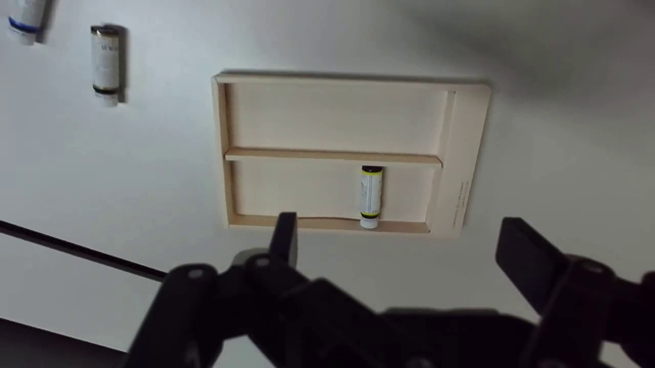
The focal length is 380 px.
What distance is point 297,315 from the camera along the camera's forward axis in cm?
9.1

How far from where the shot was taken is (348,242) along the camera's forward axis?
484 mm

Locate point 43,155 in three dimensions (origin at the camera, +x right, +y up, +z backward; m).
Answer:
(-0.334, 0.035, -0.438)

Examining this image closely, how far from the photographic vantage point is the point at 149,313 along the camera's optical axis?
0.092m

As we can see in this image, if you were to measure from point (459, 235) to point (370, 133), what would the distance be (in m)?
0.166

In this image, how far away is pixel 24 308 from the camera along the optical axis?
1.743ft

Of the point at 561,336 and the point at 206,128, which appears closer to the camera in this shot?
the point at 561,336

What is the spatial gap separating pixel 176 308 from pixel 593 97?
468 mm

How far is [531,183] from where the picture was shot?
17.63 inches

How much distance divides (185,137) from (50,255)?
0.258 metres

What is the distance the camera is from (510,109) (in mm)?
412

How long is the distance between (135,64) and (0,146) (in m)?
0.197

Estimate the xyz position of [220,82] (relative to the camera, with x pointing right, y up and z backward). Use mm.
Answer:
(-111, 106, -383)

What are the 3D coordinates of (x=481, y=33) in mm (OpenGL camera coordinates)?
(154, 155, -381)

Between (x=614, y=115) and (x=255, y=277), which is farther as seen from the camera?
(x=614, y=115)

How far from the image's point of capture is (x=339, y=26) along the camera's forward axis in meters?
0.380

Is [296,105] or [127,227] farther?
[127,227]

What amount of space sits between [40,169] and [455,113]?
481mm

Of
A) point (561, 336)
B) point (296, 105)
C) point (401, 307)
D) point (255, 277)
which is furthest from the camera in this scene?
point (401, 307)

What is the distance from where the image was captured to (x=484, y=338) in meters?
0.088

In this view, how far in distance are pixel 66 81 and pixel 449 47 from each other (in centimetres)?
40.7

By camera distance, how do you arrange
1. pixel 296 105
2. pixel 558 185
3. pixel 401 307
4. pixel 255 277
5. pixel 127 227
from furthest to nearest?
pixel 401 307, pixel 127 227, pixel 558 185, pixel 296 105, pixel 255 277

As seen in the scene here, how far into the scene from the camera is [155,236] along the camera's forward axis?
48.4 cm
